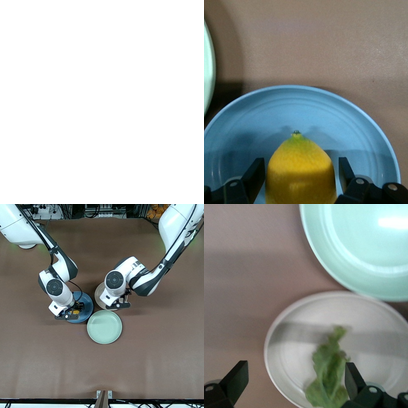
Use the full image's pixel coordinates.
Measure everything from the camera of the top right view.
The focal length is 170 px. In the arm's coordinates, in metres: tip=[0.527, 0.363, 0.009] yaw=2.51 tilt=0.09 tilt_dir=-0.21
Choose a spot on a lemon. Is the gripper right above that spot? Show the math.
Lemon: at (301, 170)
Where the gripper would land: (301, 162)
Error right in the image ~ 0.006 m
Error up in the image ~ 0.018 m, ignoring height (the point only appears below the landing spot because of the viewpoint)
Image right, in the arm's axes = (cos(yaw), sin(yaw)) = (cos(2.51), sin(2.51)) = (-0.807, 0.590)
Image up, in the arm's axes = (-sin(yaw), cos(yaw)) = (-0.590, -0.807)
Move = error right * image right + error up * image up = 0.006 * (-0.807, 0.590) + 0.018 * (-0.590, -0.807) = (-0.015, -0.011) m
Goal = tip + move = (0.527, 0.363) + (-0.015, -0.011) = (0.512, 0.352) m
Distance to move = sqrt((-0.015)**2 + (-0.011)**2) = 0.019 m
Lined up (within 0.02 m)? 0.019 < 0.02, so yes
